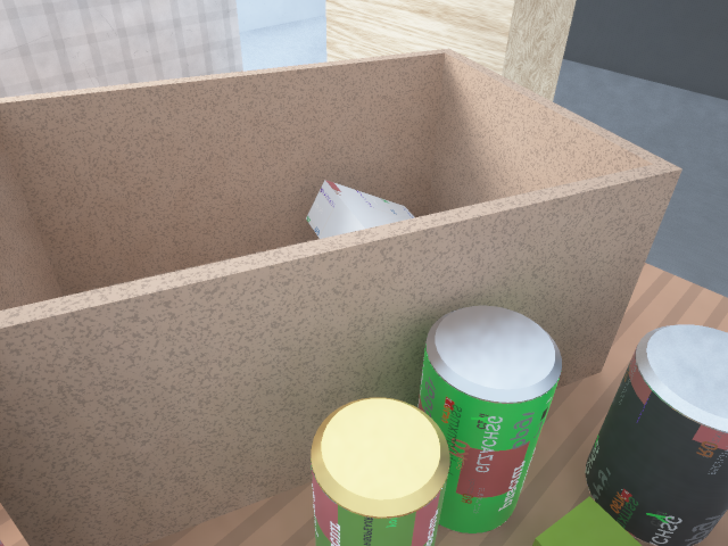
Depth estimate for the can near 487,407, please. I need it in cm.
roughly 25.4 centimeters
Tell me: the spot at 720,399 or the spot at 487,52, which is nearer the camera?
the spot at 720,399
Is the spot at 553,452 nearer than 20 centimeters to the camera or not?
no
So how far away from us is the spot at 457,9 in this picture? I need it in cm.
roughly 120.0 centimeters
which one is more distant the spot at 677,501 or the spot at 313,110
the spot at 313,110
Estimate the camera's range to the spot at 360,203. I need it in cm.
roughly 48.1 centimeters
